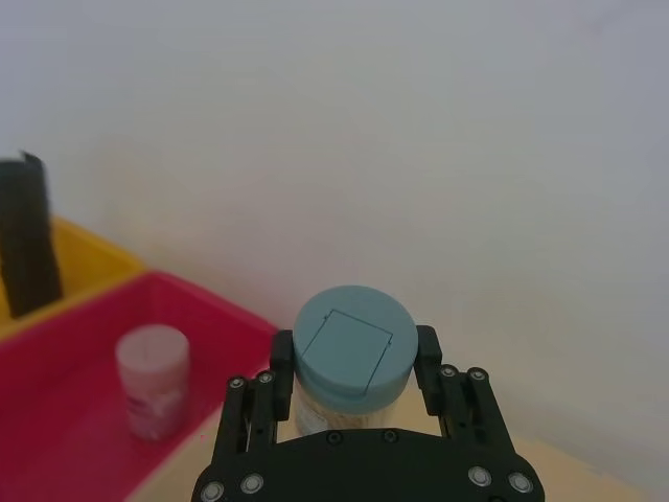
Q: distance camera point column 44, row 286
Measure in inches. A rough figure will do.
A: 16 in
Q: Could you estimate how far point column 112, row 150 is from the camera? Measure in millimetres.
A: 506 mm
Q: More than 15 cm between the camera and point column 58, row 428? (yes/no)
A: yes
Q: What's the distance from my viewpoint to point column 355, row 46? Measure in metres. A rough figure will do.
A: 0.34 m
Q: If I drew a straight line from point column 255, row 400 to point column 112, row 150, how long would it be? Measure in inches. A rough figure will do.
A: 19 in
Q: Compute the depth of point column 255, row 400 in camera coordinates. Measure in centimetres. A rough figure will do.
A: 14 cm
